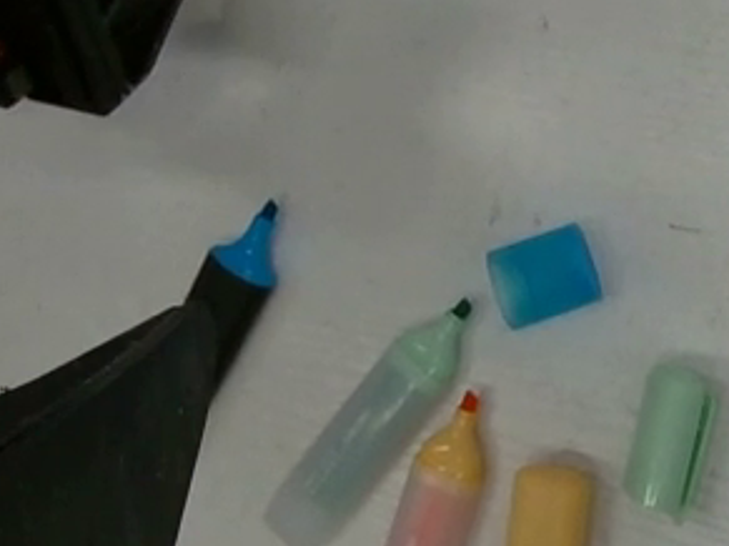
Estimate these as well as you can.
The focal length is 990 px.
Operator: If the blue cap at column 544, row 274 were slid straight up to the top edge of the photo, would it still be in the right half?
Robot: yes
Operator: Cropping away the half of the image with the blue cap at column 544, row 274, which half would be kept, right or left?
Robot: left
